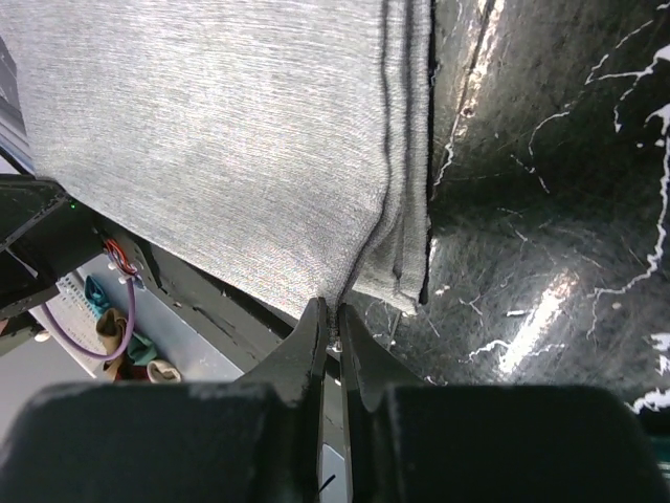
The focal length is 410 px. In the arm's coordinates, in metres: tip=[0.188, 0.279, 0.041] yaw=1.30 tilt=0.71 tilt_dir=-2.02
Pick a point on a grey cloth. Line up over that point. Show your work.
Grey cloth: pixel (247, 133)
Spot straight below the gripper: (373, 273)
Offset right in the picture ≈ -0.064 m
Offset up in the picture ≈ 0.040 m
Picture right, in the arm's axes = (cos(yaw), sin(yaw)) = (cos(1.30), sin(1.30)) = (0.267, 0.964)
Picture up, in the arm's axes = (-sin(yaw), cos(yaw)) = (-0.964, 0.267)
Move = offset right × picture right + offset up × picture up = -0.064 × (0.267, 0.964) + 0.040 × (-0.964, 0.267) = (-0.056, -0.051) m
Goal = tip + move = (0.188, 0.279) + (-0.056, -0.051) = (0.132, 0.228) m
Length of the move = √((-0.056)² + (-0.051)²) = 0.076 m
Lined up to begin with (within 0.02 m)? 0.076 ≥ 0.02, so no
